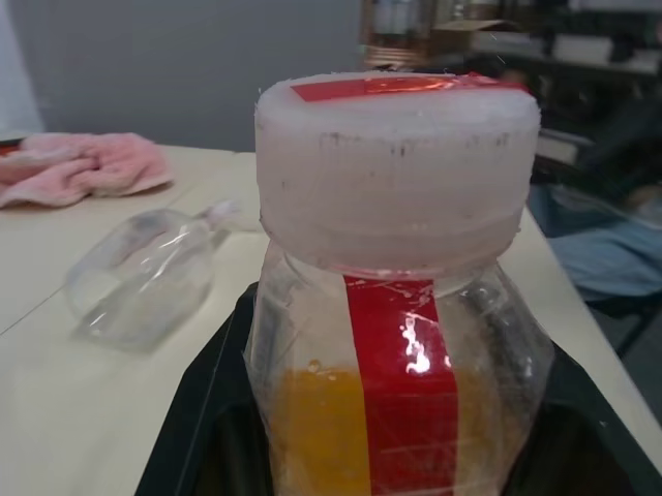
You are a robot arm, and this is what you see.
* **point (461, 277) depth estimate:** 62 millimeters.
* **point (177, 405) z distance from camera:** 60 millimeters.
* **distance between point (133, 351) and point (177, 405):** 226 millimeters.
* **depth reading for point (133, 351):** 257 millimeters.
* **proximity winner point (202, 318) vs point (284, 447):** Point (284, 447).
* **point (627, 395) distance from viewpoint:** 246 millimeters.
